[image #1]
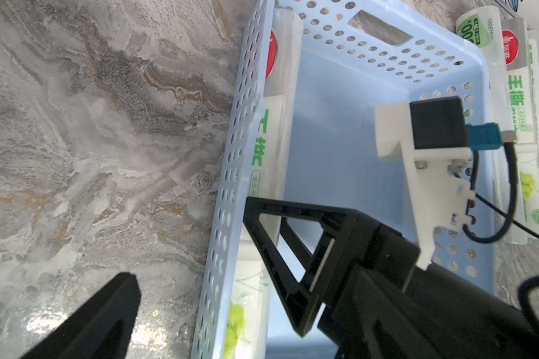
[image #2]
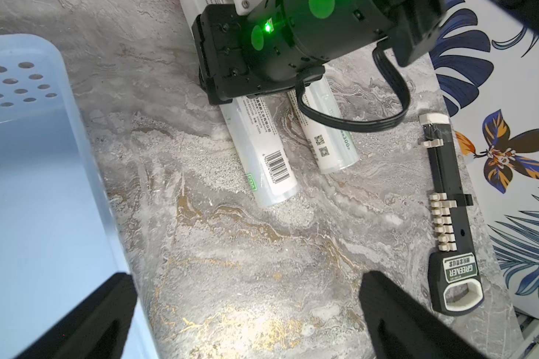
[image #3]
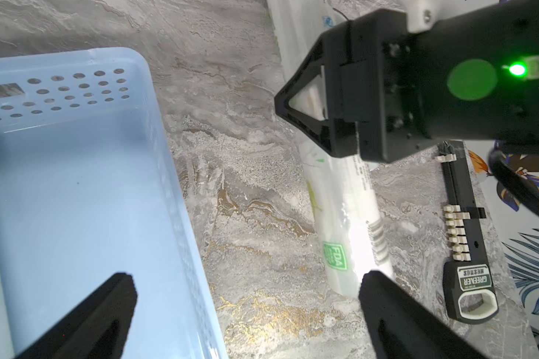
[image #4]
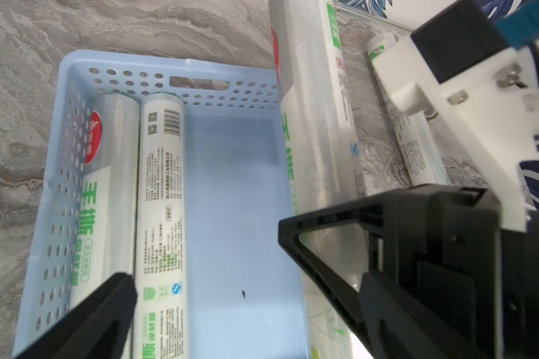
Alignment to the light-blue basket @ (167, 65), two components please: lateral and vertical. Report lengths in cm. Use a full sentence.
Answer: Aligning the claw with the light-blue basket @ (167, 65) in the end effector's frame takes 8.0 cm to the left and 4.5 cm up.
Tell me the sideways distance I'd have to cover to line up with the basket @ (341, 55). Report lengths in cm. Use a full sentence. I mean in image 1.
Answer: The horizontal offset in the image from the tool tip to the basket @ (341, 55) is 10.2 cm to the right.
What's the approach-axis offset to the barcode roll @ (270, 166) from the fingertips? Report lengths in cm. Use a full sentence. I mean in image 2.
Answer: Projected onto the approach axis, the distance from the fingertips to the barcode roll @ (270, 166) comes to 15.2 cm.
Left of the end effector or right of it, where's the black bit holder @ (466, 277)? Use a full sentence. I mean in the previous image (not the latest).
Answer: Measured against the claw, the black bit holder @ (466, 277) lies right.
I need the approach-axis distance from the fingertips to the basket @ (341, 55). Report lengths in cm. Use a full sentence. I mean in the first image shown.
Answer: Ignoring sideways offset, the basket @ (341, 55) is ahead of the fingertips along the gripper's pointing direction by 22.3 cm.
